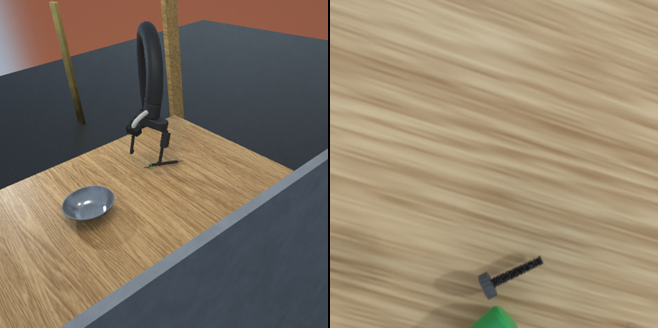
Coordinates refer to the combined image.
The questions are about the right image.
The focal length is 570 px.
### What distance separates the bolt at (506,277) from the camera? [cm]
15.6 centimetres

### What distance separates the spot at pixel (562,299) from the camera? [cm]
16.2 centimetres

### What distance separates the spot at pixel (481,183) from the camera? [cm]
15.9 centimetres

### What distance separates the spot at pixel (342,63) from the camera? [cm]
15.5 centimetres

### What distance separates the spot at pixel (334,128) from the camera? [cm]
15.7 centimetres

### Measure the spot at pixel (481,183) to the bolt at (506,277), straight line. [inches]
1.0 inches

